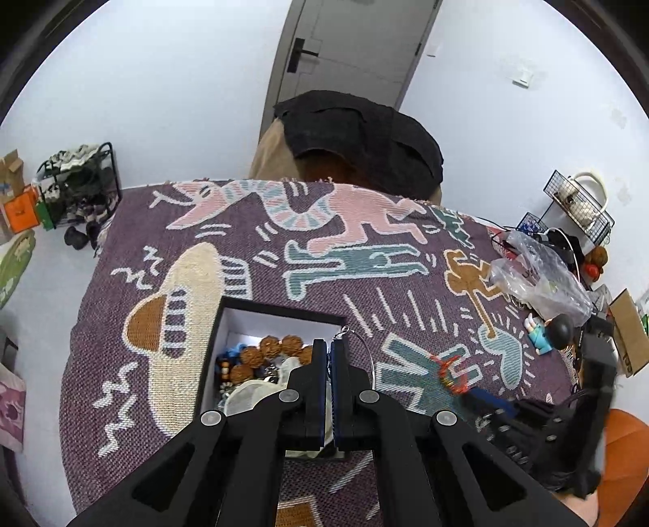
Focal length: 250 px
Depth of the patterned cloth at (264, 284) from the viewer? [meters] 0.277
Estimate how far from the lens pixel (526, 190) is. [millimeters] 715
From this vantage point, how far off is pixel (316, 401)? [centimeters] 8.1
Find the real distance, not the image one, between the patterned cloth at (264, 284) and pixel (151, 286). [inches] 5.2
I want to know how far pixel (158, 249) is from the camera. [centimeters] 26.5
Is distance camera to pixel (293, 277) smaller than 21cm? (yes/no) No
